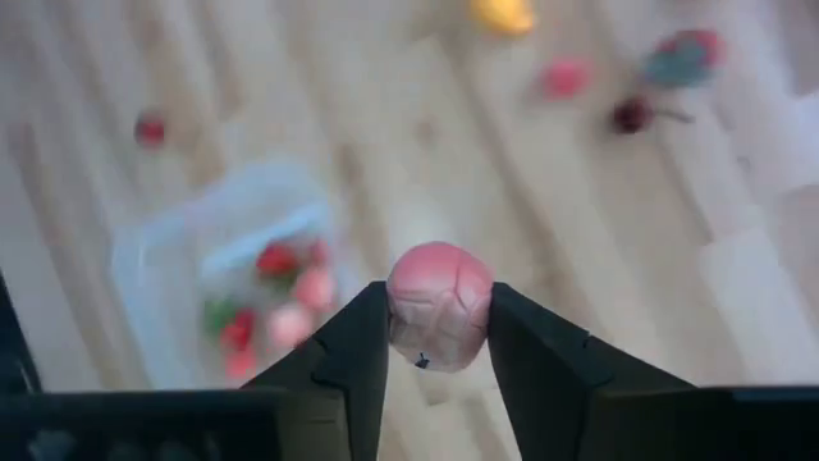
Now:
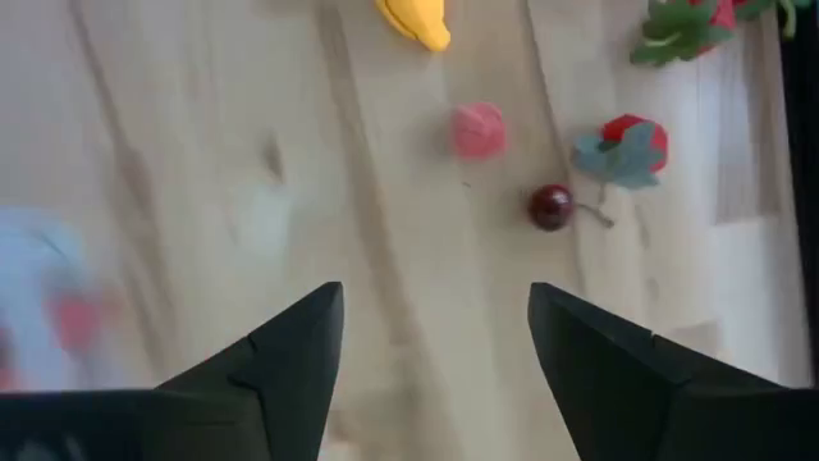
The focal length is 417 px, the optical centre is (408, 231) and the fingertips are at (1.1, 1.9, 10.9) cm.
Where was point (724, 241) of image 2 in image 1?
[812, 108]
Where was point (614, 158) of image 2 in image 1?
[674, 67]
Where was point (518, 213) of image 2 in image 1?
[609, 126]
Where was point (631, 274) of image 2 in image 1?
[721, 156]
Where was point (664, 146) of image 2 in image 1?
[714, 42]
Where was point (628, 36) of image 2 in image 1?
out of view
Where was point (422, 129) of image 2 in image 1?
[524, 86]
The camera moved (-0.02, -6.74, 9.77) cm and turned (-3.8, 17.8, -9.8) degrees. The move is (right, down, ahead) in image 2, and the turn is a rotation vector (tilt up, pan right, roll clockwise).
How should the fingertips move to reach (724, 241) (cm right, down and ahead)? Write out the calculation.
Same point in image 1: (812, 108)
Lens distortion: small
Without the rotation = (812, 108) rotated by (3.8, -17.8, 9.8) degrees = (631, 154)
Parallax in x = 631 - 724 = -93 px
Pixels from centre = 631 - 408 = 223 px
Depth = (focal length * move right - pixels from centre * move ahead) / parallax = (417 * (-0.02) - 223 * 9.77) / (-93) = (-8.34 - 2178.71) / (-93) = -2187.05 / (-93) = 23.5 cm
Right of the camera ~ 18.1 cm
Down from the camera ~ 0.6 cm
From the fingertips = (right, down, depth) - fingertips = (18.1, 0.6, 23.5) - (1.1, 1.9, 10.9) = (17.0, -1.3, 12.6) cm
Would the fingertips close on that exact spot? no
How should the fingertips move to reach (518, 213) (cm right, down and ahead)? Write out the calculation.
Same point in image 1: (609, 126)
Lens distortion: small
Without the rotation = (609, 126) rotated by (3.8, -17.8, 9.8) degrees = (484, 130)
Parallax in y = 130 - 213 = -83 px
Pixels from centre = 130 - 231 = -101 px
Depth = (focal length * move down - pixels from centre * move ahead) / parallax = (417 * (-6.74) - (-101) * 9.77) / (-83) = (-2810.58 - (-986.77)) / (-83) = -1823.81 / (-83) = 22.0 cm
Right of the camera = (x - centre x) * depth / focal length = (518 - 408) * 22.0 / 417 = 5.8 cm
Down from the camera = (y - centre y) * depth / focal length = (213 - 231) * 22.0 / 417 = -0.9 cm
From the fingertips = (right, down, depth) - fingertips = (5.8, -0.9, 22.0) - (1.1, 1.9, 10.9) = (4.7, -2.8, 11.1) cm
Would the fingertips close on that exact spot? no
